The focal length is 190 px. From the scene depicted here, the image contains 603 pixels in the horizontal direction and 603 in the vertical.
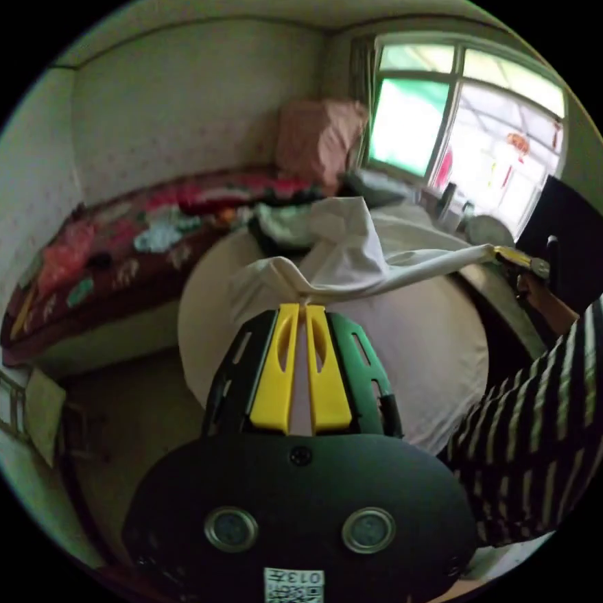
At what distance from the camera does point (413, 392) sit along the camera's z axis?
38.2cm

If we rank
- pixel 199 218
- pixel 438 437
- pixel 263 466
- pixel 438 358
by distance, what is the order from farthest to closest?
pixel 199 218, pixel 438 358, pixel 438 437, pixel 263 466

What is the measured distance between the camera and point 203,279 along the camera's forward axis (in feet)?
1.90

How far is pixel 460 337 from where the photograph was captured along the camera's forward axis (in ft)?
1.62

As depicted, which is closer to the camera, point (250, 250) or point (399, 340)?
point (399, 340)

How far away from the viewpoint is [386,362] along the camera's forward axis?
0.43m

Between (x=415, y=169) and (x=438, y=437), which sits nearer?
(x=438, y=437)

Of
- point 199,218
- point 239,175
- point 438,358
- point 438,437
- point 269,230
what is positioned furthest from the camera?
point 239,175

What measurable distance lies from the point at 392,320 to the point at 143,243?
1149 mm

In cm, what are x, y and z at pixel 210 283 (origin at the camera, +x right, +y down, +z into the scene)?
(-28.7, -5.7, 56.8)

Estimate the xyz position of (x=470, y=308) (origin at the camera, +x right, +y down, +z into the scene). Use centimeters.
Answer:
(68.2, 2.4, 59.4)

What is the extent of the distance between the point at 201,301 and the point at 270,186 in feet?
4.71

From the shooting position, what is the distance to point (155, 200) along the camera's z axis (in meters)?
1.33

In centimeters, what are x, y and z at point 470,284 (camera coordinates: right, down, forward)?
(74.1, -7.9, 64.5)

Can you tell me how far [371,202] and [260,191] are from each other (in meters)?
1.14

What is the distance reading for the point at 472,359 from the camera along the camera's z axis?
0.44 meters

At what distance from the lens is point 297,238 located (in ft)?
2.08

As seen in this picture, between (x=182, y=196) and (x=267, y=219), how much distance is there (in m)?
1.29

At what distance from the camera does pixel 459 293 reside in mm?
642

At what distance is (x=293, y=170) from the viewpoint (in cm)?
181.1

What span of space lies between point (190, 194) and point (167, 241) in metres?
0.90

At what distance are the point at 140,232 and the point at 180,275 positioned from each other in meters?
0.51

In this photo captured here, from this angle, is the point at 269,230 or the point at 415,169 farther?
the point at 415,169
